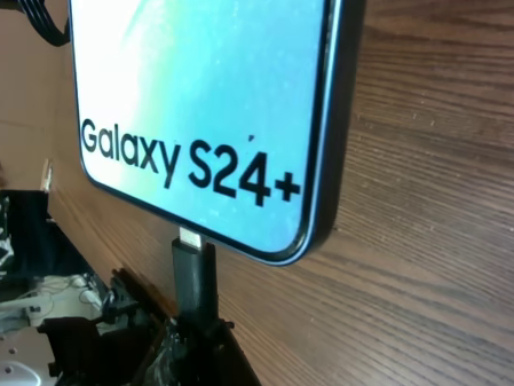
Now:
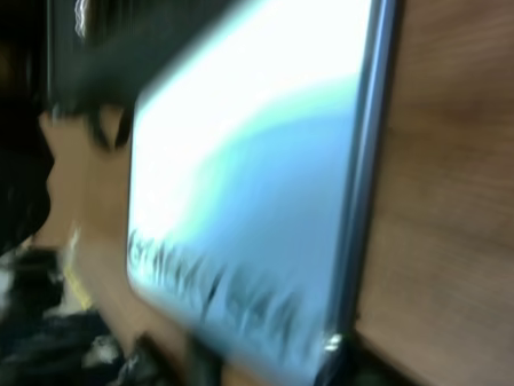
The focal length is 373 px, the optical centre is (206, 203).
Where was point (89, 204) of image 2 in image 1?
[61, 141]
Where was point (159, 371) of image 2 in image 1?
[138, 301]
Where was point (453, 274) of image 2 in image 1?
[431, 179]
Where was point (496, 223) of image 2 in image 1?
[478, 123]
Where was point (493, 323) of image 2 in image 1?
[467, 225]
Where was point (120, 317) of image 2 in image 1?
[99, 253]
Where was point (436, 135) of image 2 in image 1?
[422, 32]
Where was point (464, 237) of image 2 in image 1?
[444, 141]
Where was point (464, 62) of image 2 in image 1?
out of view
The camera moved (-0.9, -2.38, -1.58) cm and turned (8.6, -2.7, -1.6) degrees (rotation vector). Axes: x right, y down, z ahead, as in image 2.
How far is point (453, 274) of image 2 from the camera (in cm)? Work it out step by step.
Match in image 1: (431, 179)
Lens distortion: small
Without the rotation = (431, 179) rotated by (-8.6, 2.7, 1.6) degrees = (456, 242)
Disparity in y = 242 - 274 = -32 px
Pixels from centre = 242 - 203 = 39 px
Depth = (focal length × move down - pixels from centre × move ahead) / disparity = (373 × (-2.38) - 39 × (-1.58)) / (-32) = (-887.74 - (-61.62)) / (-32) = -826.12 / (-32) = 25.8 cm
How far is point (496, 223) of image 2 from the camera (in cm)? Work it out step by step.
Match in image 1: (478, 123)
Lens distortion: small
Without the rotation = (478, 123) rotated by (-8.6, 2.7, 1.6) degrees = (502, 186)
Disparity in y = 186 - 223 = -37 px
Pixels from centre = 186 - 203 = -17 px
Depth = (focal length × move down - pixels from centre × move ahead) / disparity = (373 × (-2.38) - (-17) × (-1.58)) / (-37) = (-887.74 - 26.86) / (-37) = -914.6 / (-37) = 24.7 cm
